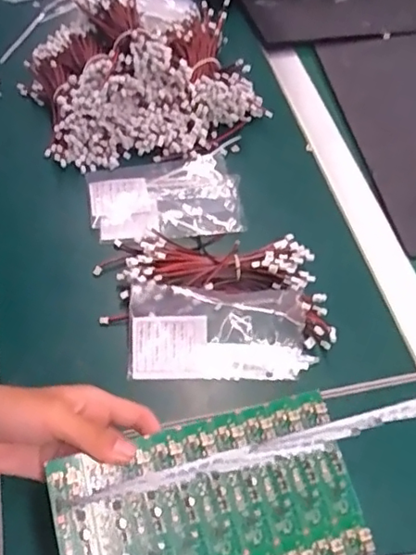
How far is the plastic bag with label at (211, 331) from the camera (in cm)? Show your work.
Endpoints: (129, 356), (318, 359)
Real size: about 16.2 cm
Apparent size = sqrt((318 - 129)^2 + (359 - 356)^2) = 189 px
Focal length: about 570 px
Depth = focal length * real size / apparent size = 570 * 16.2 / 189 = 48.9 cm
